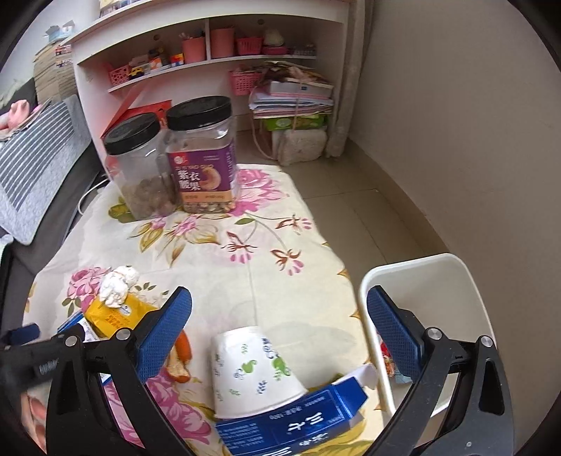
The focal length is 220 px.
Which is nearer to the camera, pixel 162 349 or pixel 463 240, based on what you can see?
pixel 162 349

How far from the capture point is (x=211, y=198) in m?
0.315

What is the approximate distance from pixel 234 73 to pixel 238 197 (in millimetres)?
833

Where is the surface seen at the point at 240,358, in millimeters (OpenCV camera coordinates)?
(-35, 111, 158)

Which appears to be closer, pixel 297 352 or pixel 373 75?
pixel 297 352

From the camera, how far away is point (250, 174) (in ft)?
1.331

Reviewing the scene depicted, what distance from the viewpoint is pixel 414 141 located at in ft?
1.885

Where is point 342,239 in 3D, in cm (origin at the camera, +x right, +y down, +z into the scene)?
(18.9, 3.3, 64.9)

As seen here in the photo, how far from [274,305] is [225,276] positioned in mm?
72

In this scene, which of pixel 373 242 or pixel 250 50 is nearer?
pixel 373 242

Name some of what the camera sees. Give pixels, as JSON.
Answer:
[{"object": "wrapper", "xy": [387, 361]}]

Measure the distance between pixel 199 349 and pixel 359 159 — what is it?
929 millimetres

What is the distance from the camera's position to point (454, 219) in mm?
477

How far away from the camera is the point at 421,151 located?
55.6cm

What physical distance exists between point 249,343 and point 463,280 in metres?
0.357

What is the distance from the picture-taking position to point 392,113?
0.627 meters

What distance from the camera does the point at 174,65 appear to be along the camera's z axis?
661mm

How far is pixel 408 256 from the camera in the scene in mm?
607
